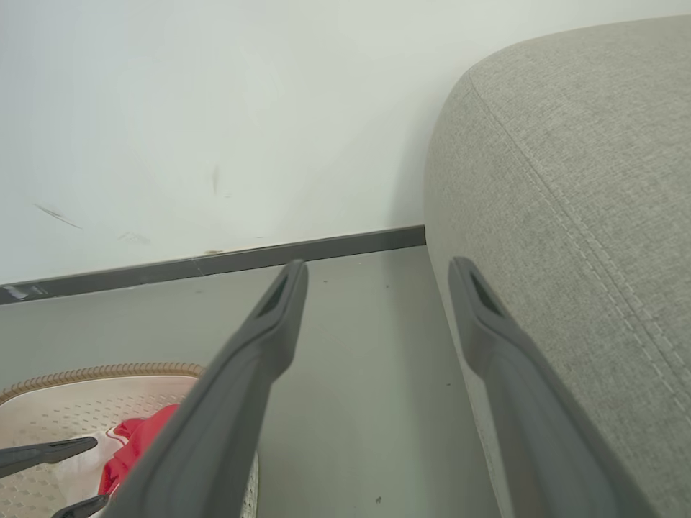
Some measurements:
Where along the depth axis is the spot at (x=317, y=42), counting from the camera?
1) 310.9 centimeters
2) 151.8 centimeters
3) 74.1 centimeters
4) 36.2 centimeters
4
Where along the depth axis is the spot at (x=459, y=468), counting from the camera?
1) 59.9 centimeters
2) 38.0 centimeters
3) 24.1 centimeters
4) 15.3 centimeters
2
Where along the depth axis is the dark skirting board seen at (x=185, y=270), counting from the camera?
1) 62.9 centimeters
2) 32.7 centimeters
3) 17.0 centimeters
1
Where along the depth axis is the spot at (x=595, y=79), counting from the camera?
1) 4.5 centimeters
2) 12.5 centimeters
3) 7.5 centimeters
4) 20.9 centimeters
4
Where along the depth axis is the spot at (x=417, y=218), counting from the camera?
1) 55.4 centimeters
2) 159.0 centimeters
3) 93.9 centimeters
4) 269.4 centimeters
1
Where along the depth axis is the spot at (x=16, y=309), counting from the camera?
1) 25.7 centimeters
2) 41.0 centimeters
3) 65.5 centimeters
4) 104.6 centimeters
3
